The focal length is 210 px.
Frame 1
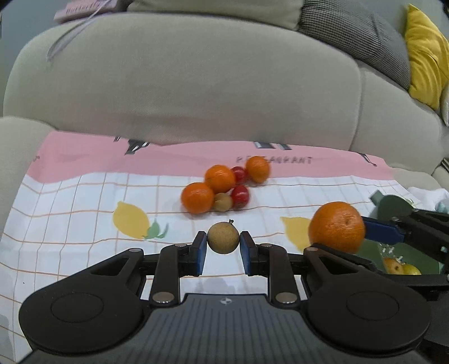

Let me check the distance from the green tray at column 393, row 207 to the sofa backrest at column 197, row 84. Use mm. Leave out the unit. 425
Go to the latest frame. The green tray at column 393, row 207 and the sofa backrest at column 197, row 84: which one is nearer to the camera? green tray
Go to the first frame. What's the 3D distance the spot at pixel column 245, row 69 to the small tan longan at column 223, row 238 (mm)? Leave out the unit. 361
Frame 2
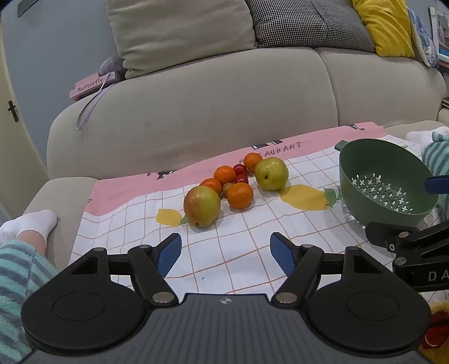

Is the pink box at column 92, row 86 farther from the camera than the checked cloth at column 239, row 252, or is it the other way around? pink box
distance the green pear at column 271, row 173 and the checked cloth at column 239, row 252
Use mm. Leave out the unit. 150
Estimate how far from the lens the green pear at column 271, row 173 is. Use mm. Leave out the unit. 357
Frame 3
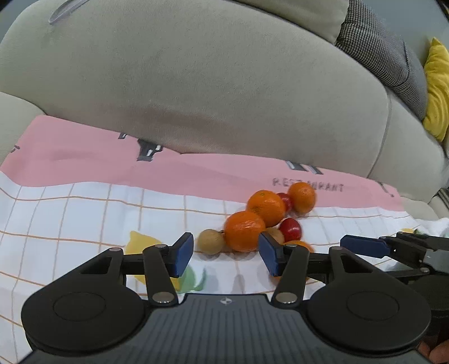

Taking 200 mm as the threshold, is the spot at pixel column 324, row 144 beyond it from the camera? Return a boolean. True
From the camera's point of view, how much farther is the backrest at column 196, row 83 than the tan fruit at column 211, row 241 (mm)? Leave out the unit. 103
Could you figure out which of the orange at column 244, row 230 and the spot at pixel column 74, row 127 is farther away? spot at pixel column 74, row 127
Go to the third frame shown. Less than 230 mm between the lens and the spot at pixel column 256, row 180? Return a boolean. False
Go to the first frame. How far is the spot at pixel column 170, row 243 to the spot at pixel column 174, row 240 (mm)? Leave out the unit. 7
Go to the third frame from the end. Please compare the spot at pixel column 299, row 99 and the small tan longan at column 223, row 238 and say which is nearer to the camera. small tan longan at column 223, row 238
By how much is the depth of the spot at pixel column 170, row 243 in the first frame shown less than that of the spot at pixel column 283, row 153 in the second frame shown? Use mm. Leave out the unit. 249
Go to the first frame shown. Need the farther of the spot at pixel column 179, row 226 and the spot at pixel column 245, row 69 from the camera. spot at pixel column 245, row 69
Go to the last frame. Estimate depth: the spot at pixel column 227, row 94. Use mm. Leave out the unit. 309
